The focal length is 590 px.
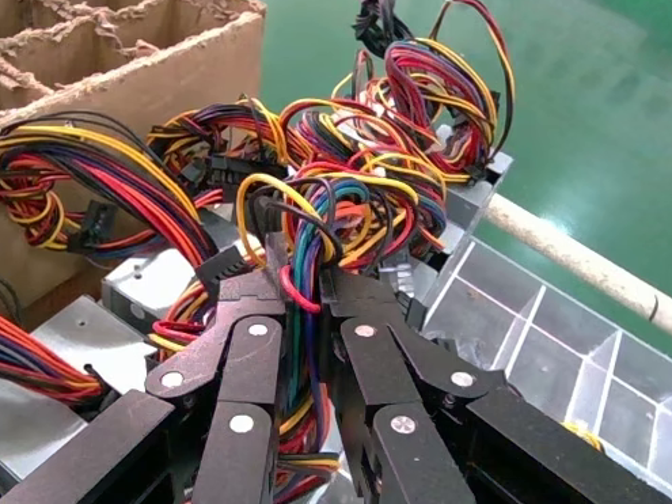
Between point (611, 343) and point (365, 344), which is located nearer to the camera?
point (365, 344)

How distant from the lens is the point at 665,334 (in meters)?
0.600

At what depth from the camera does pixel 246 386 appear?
0.098m

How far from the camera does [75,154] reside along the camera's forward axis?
0.261 m

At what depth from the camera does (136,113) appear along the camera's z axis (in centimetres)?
38.0

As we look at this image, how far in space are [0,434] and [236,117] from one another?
22.5 cm

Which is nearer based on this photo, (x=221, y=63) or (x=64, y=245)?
(x=64, y=245)

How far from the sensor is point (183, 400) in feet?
0.314

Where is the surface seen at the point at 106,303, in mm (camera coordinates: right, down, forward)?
(-124, 28, 307)

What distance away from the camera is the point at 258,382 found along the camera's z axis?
0.326ft

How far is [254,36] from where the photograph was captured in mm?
465

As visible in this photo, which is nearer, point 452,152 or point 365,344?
point 365,344

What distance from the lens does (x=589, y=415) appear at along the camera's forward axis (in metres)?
0.536

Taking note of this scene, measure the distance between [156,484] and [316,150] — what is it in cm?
24.7

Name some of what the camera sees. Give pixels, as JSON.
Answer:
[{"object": "coloured wires", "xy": [319, 208]}]

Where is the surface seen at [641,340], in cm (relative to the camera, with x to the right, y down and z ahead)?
(28.7, 8.4, 60.4)

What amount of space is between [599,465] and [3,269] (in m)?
0.343
